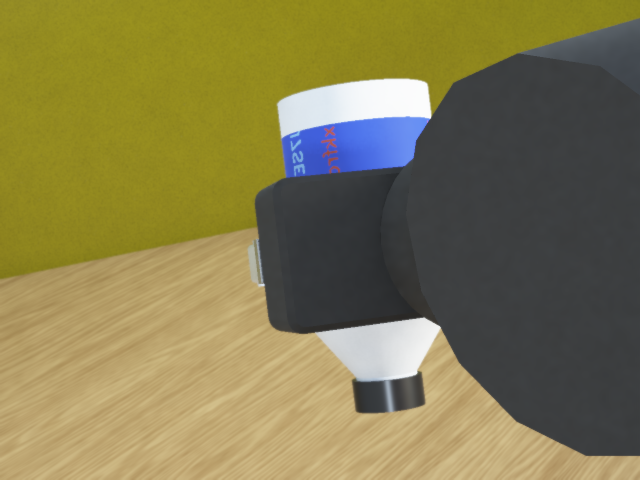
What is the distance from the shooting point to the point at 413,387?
421 mm

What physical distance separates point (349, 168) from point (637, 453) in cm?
22.7

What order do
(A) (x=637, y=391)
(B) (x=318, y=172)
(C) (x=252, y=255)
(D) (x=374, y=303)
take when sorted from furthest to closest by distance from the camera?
(B) (x=318, y=172) > (C) (x=252, y=255) > (D) (x=374, y=303) > (A) (x=637, y=391)

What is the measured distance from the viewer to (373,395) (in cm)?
41.9

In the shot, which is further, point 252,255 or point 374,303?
point 252,255

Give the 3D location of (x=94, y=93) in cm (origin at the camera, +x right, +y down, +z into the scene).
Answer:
(-59.7, -38.8, 269.9)

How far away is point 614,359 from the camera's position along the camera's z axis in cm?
18.9

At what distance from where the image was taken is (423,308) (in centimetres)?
31.0

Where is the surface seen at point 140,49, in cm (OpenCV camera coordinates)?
(-47.6, -50.5, 270.3)

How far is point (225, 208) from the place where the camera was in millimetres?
2939

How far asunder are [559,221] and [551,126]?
1.8 centimetres

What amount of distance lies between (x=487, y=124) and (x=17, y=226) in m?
2.68

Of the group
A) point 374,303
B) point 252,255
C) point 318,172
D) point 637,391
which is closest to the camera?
point 637,391

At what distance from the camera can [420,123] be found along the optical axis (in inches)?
16.35

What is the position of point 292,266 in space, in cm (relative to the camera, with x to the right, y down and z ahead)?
(-0.8, 0.8, 31.4)

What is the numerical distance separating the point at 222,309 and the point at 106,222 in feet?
1.75

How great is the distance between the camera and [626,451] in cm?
19.3

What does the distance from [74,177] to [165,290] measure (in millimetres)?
421

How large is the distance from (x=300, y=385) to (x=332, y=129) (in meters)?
1.75

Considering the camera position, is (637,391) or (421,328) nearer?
(637,391)

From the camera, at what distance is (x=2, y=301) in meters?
2.64

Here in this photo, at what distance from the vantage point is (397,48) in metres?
2.96

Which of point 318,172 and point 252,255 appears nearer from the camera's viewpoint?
point 252,255
